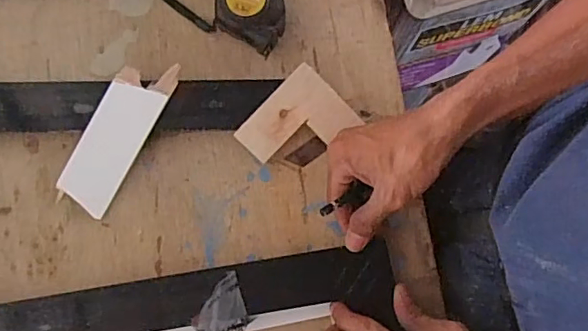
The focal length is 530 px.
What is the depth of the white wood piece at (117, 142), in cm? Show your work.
Opposite edges: (177, 63), (91, 218)
Actual size ≈ 15.9 cm
Apparent size = √((177 - 91)² + (218 - 63)²) = 177 px
Distance from the camera = focal length × actual size / apparent size = 530 × 15.9 / 177 = 47.6 cm
